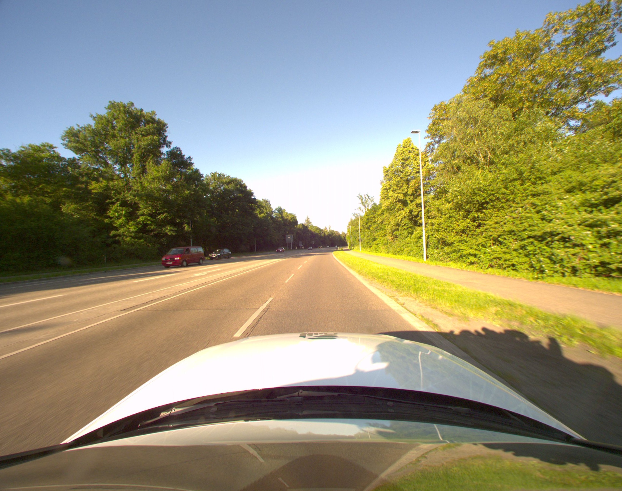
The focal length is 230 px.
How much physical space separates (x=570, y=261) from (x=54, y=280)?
83.8 ft

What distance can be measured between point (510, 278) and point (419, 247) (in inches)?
479

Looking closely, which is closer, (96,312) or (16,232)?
(96,312)

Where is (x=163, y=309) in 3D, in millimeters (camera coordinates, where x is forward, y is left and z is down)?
(5905, 3844, 1639)

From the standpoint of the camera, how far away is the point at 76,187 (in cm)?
2894

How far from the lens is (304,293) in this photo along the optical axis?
7.53 m

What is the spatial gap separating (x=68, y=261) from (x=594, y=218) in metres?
36.6

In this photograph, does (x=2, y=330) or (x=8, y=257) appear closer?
(x=2, y=330)

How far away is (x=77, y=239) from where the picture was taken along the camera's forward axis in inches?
920

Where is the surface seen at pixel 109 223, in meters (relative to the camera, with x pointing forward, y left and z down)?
(31.32, 27.71, -2.71)

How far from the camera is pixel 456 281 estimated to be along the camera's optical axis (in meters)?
9.26

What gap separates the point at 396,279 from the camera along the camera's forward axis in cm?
985

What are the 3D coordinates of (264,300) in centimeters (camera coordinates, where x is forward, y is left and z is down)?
(665, 145, 158)

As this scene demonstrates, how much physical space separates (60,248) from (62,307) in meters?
23.3

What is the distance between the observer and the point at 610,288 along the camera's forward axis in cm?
613

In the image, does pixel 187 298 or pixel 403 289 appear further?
pixel 403 289

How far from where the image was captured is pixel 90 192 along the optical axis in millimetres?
34060

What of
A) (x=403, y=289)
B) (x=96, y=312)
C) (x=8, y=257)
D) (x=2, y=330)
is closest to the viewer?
(x=2, y=330)

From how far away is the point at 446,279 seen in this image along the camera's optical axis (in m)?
9.99

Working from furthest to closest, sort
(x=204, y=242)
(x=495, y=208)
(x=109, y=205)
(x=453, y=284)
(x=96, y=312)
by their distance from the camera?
(x=204, y=242)
(x=109, y=205)
(x=495, y=208)
(x=453, y=284)
(x=96, y=312)

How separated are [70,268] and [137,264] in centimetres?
692

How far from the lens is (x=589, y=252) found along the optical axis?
7.19 metres

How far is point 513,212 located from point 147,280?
17689mm
